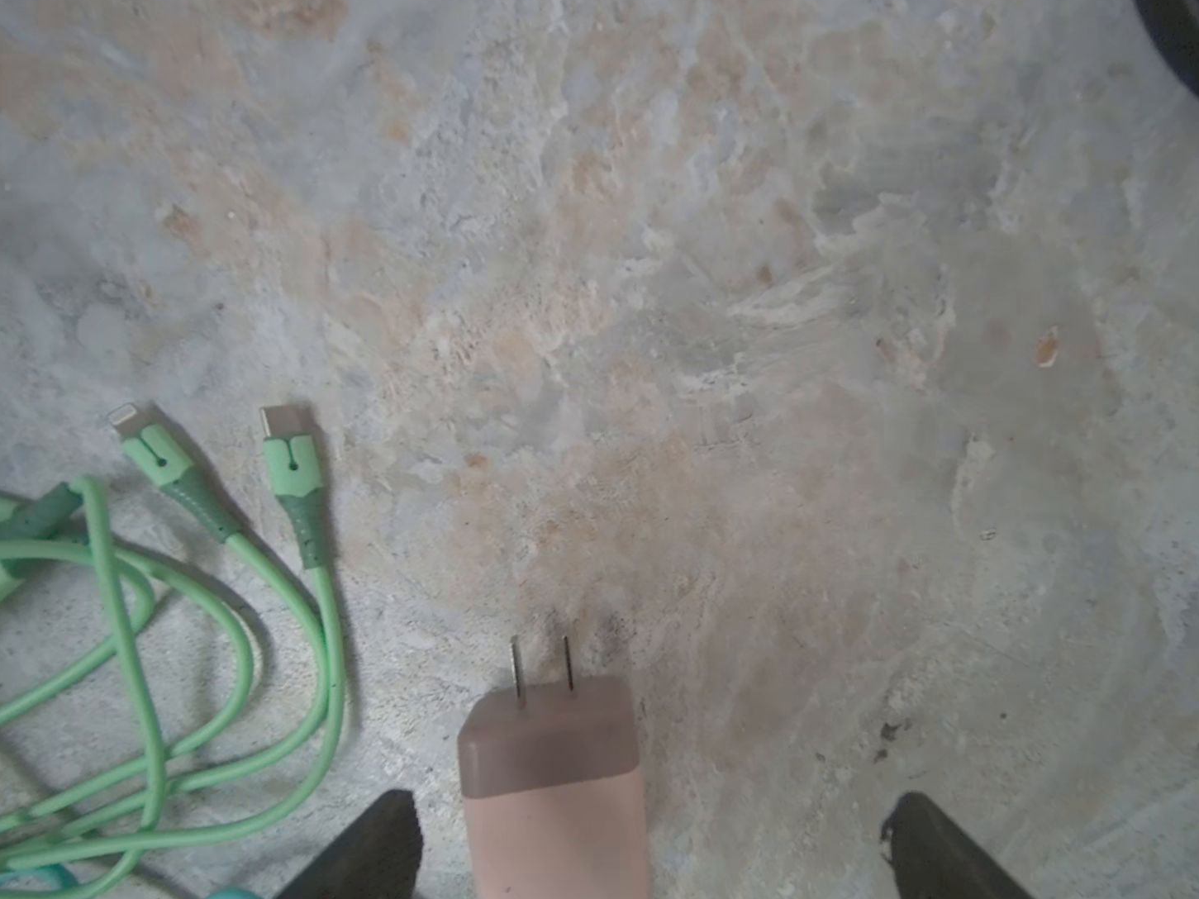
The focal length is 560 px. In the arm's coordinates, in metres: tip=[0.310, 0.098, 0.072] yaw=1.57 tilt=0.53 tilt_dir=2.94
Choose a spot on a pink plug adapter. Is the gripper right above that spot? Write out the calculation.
Pink plug adapter: at (549, 747)
Spot straight below the gripper: (632, 739)
Error right in the picture ≈ -0.019 m
Error up in the picture ≈ -0.001 m
Picture right, in the arm's axes = (cos(yaw), sin(yaw)) = (cos(1.57), sin(1.57)) = (0.001, 1.000)
Picture up, in the arm's axes = (-sin(yaw), cos(yaw)) = (-1.000, 0.001)
Move = error right × picture right + error up × picture up = -0.019 × (0.001, 1.000) + (-0.001) × (-1.000, 0.001) = (0.001, -0.019) m
Target = tip + move = (0.310, 0.098) + (0.001, -0.019) = (0.311, 0.079) m
Distance to move = √(0.001² + (-0.019)²) = 0.019 m
Lined up (within 0.02 m)? 0.019 < 0.02, so yes
